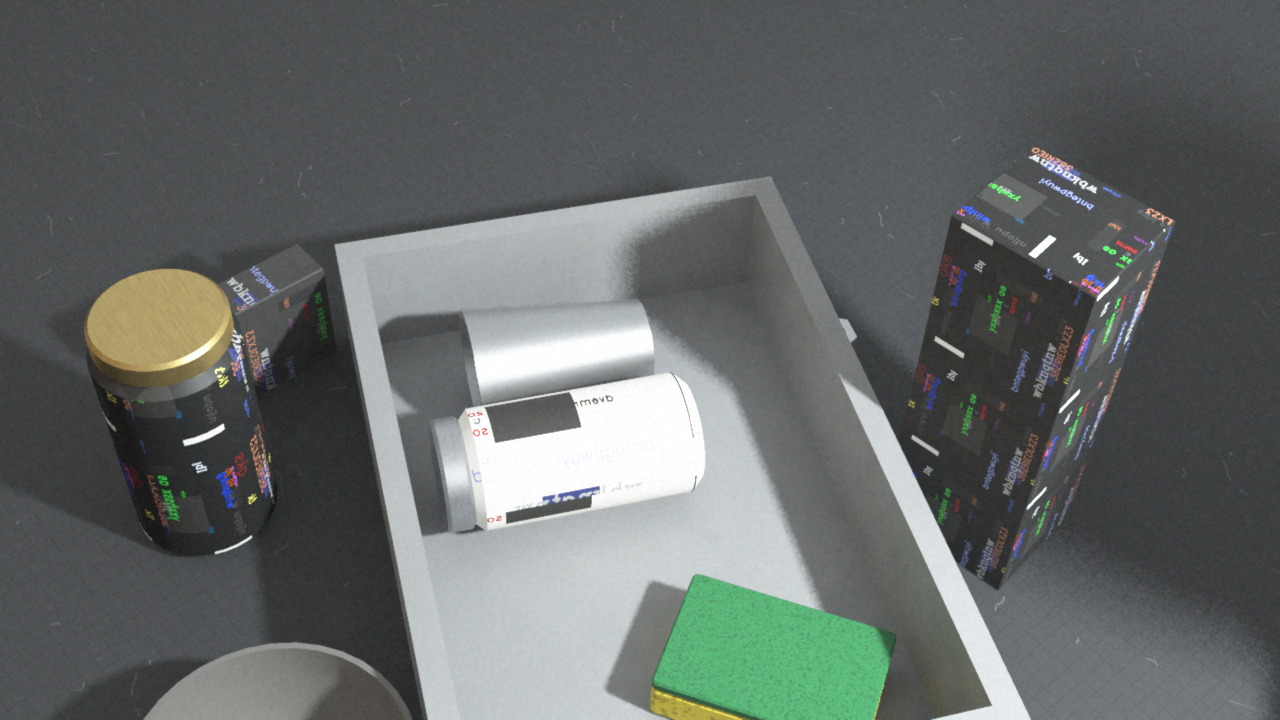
<question>In terms of distance to the camera, which is greater: the spot at pixel (1253,69) or the spot at pixel (600,246)? Reply in plain English.</question>
<answer>My answer is the spot at pixel (1253,69).</answer>
<question>Taking 70cm as the threshold, is the spot at pixel (300,194) beyond it from the camera? Return a boolean.</question>
<answer>true</answer>
<question>please estimate depth for the sponge near (767,660)
Reply in plain English.</question>
<answer>That's 78.5cm.</answer>
